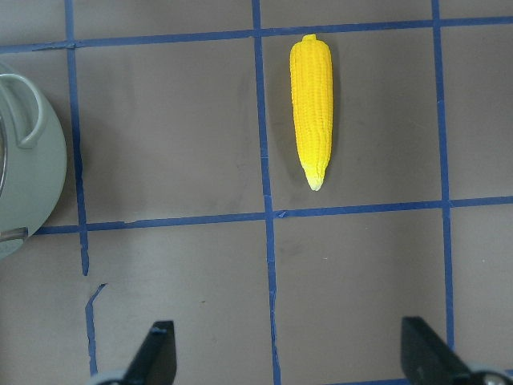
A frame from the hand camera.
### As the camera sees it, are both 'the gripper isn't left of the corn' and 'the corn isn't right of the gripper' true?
no

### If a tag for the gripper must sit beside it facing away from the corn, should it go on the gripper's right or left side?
left

